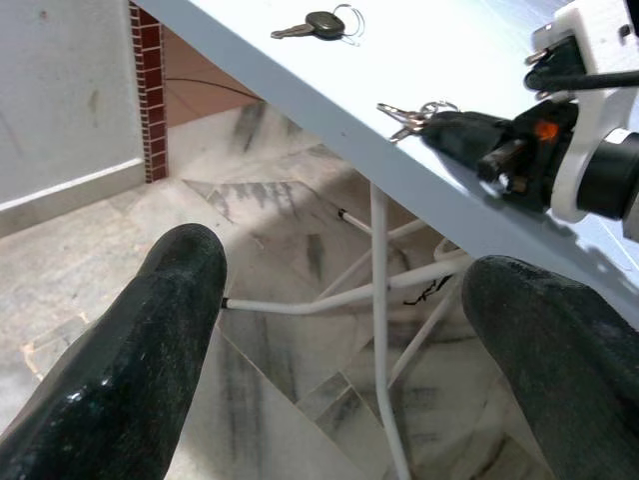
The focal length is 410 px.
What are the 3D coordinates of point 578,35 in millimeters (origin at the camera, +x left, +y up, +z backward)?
(-117, 92, -182)

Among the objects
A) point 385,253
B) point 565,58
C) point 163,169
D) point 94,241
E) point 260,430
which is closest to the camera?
point 565,58

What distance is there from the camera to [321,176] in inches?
52.11

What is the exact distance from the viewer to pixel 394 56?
1.252 feet

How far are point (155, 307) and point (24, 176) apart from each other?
102.8cm

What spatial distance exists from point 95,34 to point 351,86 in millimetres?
739

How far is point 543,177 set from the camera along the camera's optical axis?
0.759 feet

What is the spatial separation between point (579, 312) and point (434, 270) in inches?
21.67

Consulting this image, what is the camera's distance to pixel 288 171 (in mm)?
1296

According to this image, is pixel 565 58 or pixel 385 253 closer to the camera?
pixel 565 58

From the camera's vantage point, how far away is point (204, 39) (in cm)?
35.8

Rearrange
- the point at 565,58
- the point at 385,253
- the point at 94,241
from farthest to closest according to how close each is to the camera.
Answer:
the point at 94,241, the point at 385,253, the point at 565,58

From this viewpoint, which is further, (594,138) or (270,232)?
(270,232)

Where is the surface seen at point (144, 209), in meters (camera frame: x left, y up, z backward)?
(0.458, 0.078, -1.056)

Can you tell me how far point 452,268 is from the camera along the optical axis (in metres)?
0.581

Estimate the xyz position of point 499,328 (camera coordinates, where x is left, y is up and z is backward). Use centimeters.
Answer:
(-3.9, -1.9, -8.8)

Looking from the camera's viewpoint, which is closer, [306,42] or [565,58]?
[565,58]

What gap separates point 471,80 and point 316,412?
714 millimetres

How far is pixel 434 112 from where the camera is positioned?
32.8cm

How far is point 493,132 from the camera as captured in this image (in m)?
0.252

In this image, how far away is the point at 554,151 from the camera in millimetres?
221

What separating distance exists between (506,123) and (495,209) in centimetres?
5.4

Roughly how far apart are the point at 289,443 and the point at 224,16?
30.04 inches
